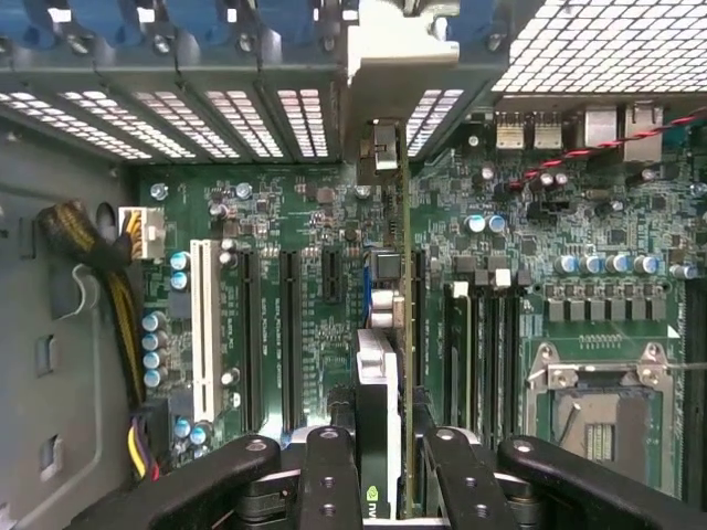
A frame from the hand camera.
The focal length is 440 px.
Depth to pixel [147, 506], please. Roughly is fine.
about 8 centimetres
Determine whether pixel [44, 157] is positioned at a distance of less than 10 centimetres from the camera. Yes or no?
no
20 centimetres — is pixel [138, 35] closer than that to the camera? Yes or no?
yes
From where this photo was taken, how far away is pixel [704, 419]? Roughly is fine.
about 22 centimetres
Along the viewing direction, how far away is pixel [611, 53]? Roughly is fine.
about 14 centimetres
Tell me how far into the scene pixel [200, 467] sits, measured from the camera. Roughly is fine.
about 9 centimetres
